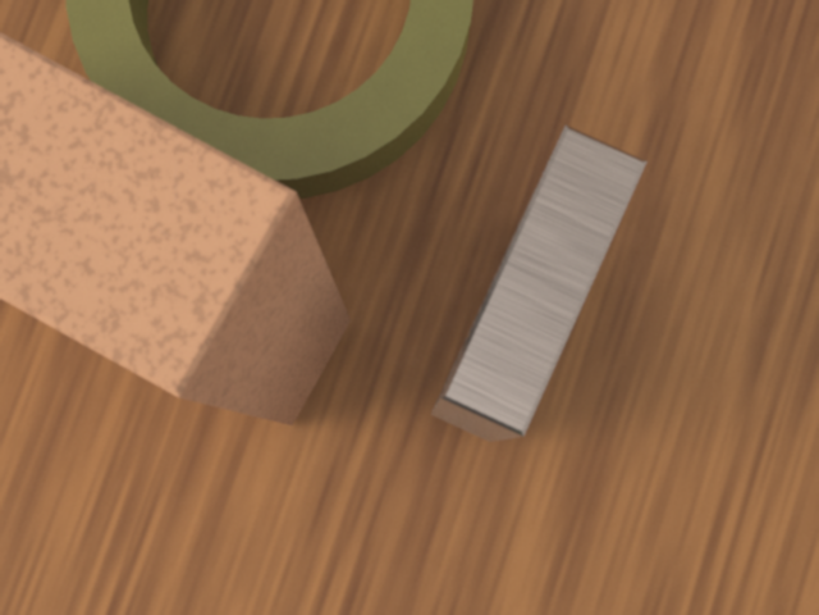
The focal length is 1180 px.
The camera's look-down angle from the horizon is 83 deg.
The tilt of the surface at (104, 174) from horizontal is 0 deg.
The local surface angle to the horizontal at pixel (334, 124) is 0 deg.
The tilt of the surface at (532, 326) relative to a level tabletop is 0 deg.
